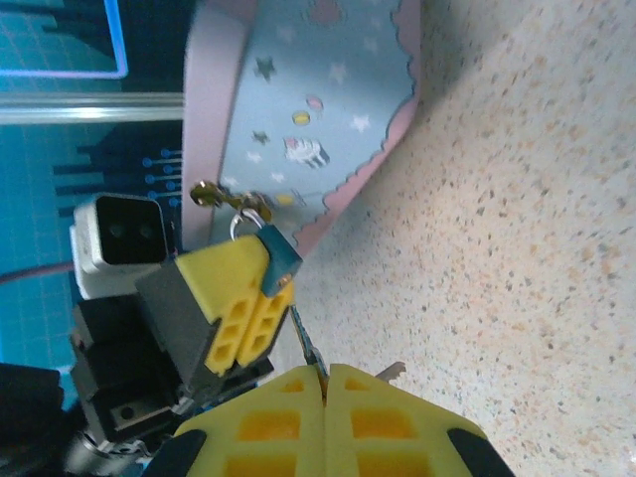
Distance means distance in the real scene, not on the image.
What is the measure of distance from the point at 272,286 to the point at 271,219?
35 millimetres

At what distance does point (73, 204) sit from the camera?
2.462ft

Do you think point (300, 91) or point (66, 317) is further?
point (66, 317)

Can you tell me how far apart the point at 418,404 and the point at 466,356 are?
136 millimetres

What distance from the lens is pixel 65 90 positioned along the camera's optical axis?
2.456ft

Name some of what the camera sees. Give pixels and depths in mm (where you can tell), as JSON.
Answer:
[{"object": "padlock", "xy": [279, 261], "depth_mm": 171}, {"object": "key", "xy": [307, 333]}]

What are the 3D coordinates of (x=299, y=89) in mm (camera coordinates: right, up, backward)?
(-7, 51, -129)

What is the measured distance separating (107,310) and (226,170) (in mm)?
93

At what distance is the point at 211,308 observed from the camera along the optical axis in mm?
161

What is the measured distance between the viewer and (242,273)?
168mm

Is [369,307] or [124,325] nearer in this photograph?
[124,325]

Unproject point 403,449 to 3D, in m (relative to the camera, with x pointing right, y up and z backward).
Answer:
(0.013, -0.031, -0.059)

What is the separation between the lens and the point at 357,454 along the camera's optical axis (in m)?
0.058

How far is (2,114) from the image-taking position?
72.0cm

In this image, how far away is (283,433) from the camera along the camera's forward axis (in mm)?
72

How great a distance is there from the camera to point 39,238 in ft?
2.357

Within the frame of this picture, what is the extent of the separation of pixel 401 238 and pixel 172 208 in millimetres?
688

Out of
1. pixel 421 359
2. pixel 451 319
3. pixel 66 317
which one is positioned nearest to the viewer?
pixel 451 319
